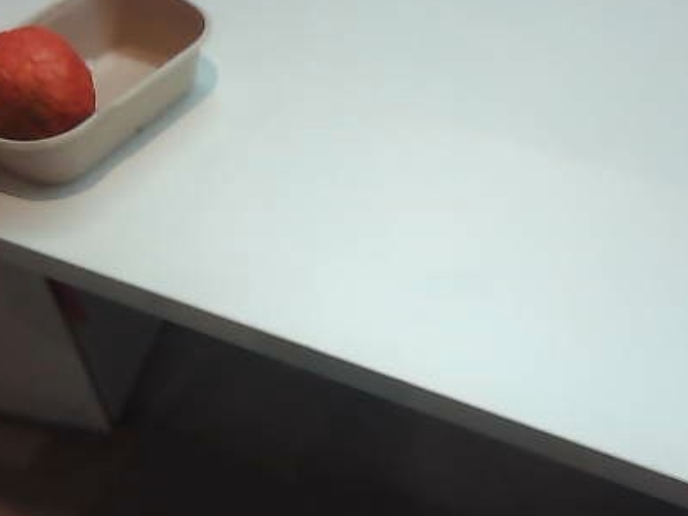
- the surface at [612, 87] z-depth (cm): 61
- range the surface at [50, 108] to the surface at [332, 412] (cm): 84
- the surface at [62, 366] distance from lens (cm): 106
- 3D dist the surface at [264, 220] to the surface at [62, 366] (cm): 67
- the surface at [50, 108] z-depth (cm): 50
